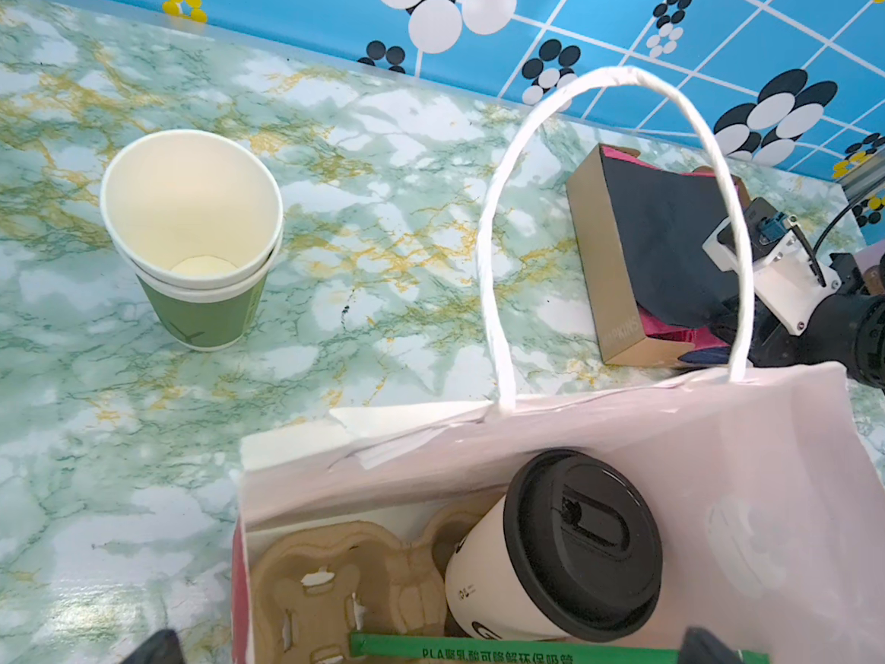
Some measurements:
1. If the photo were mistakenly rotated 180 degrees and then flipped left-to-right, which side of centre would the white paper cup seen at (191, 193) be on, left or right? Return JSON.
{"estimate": "left"}
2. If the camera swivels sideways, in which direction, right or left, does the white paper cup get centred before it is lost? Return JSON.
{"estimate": "left"}
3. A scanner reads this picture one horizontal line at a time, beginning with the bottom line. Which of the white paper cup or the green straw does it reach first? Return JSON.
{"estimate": "the green straw"}
